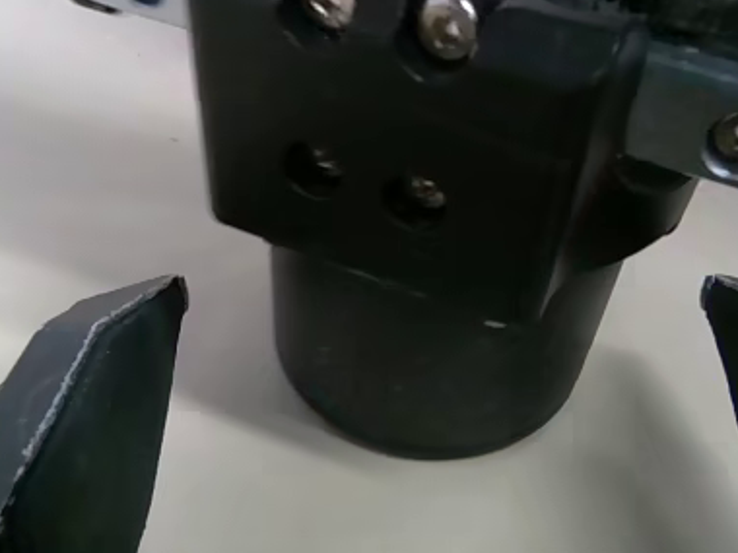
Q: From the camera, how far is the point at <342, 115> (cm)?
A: 6.3
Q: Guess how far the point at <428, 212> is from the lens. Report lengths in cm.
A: 6.8
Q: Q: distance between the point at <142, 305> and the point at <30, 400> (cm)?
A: 2.2
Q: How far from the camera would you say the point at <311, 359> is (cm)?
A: 10.1
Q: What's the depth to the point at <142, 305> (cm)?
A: 8.7
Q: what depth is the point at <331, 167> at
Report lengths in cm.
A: 7.0
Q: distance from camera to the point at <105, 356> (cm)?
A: 7.5
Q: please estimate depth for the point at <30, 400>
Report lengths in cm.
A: 6.7
